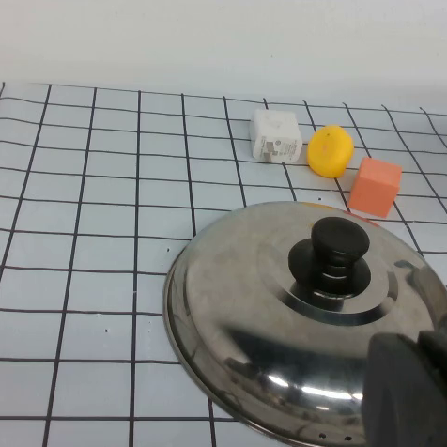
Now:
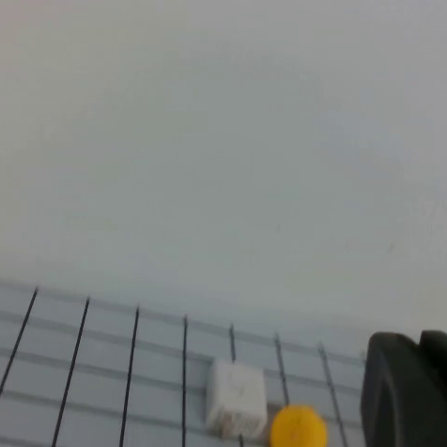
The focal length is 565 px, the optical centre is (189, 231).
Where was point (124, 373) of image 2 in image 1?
[181, 134]
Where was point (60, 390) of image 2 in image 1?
[133, 147]
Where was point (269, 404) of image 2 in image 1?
[304, 141]
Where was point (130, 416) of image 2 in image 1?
[191, 157]
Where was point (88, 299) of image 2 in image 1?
[139, 90]
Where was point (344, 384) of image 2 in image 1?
[366, 126]
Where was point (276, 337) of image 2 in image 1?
[304, 103]
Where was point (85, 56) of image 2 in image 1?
out of view
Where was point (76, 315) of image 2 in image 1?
[132, 101]
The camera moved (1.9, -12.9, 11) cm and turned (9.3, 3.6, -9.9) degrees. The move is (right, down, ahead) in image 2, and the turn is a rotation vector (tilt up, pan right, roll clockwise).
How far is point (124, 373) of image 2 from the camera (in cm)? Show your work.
In image 1: (181, 134)
Lens distortion: small
Corrected for the turn = (181, 134) rotated by (-9.3, -3.6, 9.9) degrees = (155, 223)
Disparity in y = 223 - 373 = -150 px
Pixels from centre = 223 - 231 = -8 px
Depth = (focal length * move down - pixels from centre * move ahead) / disparity = (565 * (-12.9) - (-8) * 11) / (-150) = (-7288.5 - (-88)) / (-150) = -7200.5 / (-150) = 48.0 cm
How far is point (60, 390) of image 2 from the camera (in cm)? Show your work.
In image 1: (133, 147)
Lens distortion: small
Corrected for the turn = (133, 147) rotated by (-9.3, -3.6, 9.9) degrees = (105, 227)
Disparity in y = 227 - 390 = -163 px
Pixels from centre = 227 - 231 = -4 px
Depth = (focal length * move down - pixels from centre * move ahead) / disparity = (565 * (-12.9) - (-4) * 11) / (-163) = (-7288.5 - (-44)) / (-163) = -7244.5 / (-163) = 44.4 cm
